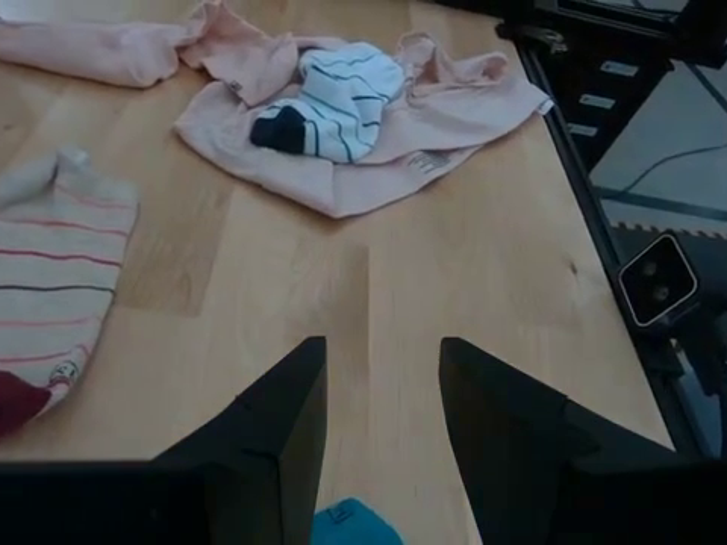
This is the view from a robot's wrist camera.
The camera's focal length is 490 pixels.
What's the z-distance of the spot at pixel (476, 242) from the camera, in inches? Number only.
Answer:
12.6
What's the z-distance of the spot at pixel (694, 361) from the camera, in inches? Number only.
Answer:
10.6
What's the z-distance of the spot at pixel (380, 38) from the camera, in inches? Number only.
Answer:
18.9
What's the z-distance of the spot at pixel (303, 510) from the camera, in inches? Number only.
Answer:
3.0
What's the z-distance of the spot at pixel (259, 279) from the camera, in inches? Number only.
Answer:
10.3
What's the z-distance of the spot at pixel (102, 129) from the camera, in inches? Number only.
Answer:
12.1
